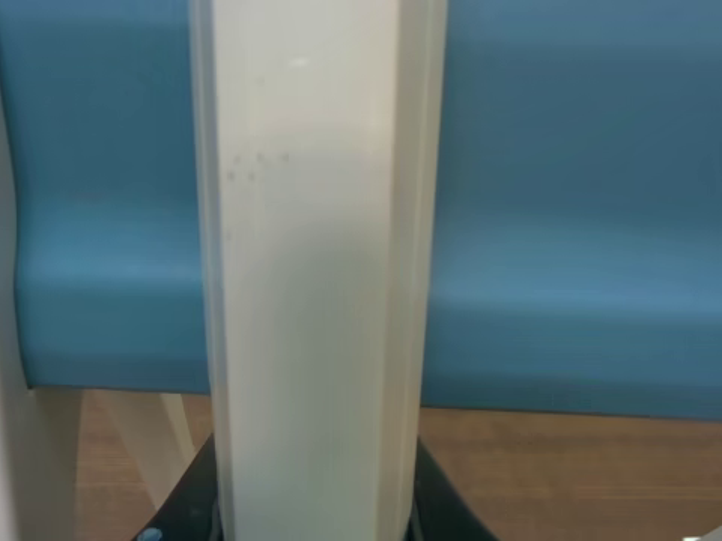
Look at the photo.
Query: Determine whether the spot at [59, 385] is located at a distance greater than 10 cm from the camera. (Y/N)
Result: N
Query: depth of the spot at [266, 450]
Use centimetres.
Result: approximately 6.0 cm
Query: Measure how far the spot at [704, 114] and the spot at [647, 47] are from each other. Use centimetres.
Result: approximately 1.4 cm
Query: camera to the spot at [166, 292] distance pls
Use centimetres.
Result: approximately 7.3 cm
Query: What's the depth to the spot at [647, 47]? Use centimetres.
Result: approximately 7.3 cm
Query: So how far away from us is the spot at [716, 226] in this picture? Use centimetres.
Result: approximately 8.2 cm
